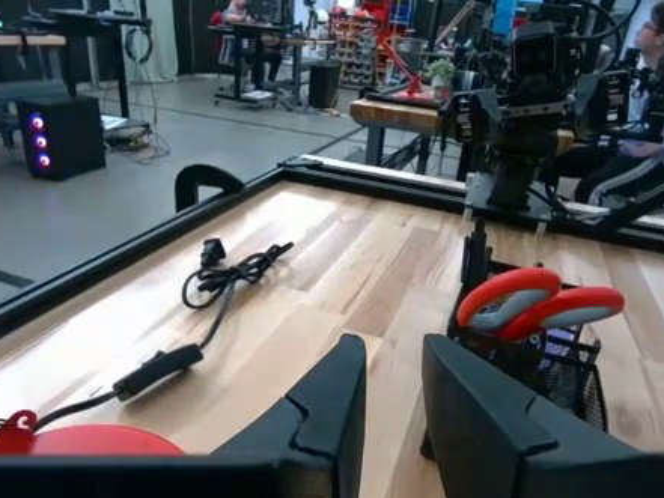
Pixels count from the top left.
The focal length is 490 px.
Input: How far are the pincers' tips from the scissors? Answer in cm. Digits only.
Output: 16
